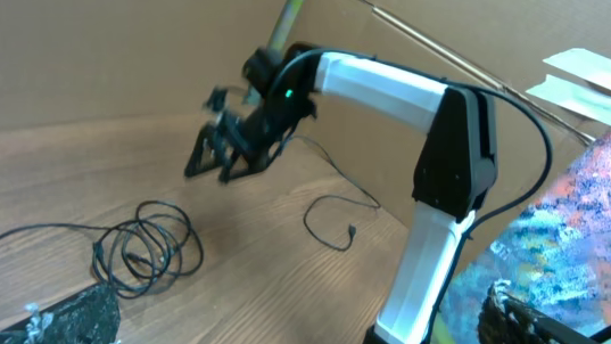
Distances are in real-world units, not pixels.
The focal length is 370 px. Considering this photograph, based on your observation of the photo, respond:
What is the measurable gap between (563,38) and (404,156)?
0.435 m

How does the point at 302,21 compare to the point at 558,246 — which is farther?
the point at 302,21

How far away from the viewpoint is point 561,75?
0.777 metres

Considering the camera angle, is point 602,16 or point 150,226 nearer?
point 150,226

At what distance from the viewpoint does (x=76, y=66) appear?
2.361 feet

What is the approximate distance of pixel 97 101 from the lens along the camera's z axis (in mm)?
801

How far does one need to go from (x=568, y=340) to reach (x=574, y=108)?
35.32 inches

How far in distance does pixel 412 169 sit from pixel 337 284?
1.364 feet

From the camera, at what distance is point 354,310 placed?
72.1 cm

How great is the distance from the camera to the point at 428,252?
42.2cm

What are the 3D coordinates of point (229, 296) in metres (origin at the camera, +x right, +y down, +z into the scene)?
(-0.129, 0.210, 0.621)

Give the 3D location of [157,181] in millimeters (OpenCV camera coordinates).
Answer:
(-305, 20, 759)

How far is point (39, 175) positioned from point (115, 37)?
12.13 inches

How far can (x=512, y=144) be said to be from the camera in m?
0.858

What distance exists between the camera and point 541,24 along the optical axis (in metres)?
0.776

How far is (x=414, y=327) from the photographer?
1.455 ft

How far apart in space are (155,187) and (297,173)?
0.398 meters

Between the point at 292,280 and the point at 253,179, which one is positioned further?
the point at 253,179

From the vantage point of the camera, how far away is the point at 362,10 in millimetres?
986

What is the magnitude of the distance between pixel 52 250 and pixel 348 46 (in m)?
0.838

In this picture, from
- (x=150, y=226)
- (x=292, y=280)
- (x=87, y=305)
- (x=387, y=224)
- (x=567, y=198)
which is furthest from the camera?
(x=387, y=224)

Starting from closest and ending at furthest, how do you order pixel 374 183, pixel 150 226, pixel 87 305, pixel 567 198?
pixel 87 305, pixel 150 226, pixel 567 198, pixel 374 183

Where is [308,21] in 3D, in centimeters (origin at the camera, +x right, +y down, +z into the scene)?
(1.0, -44.2, 108.6)
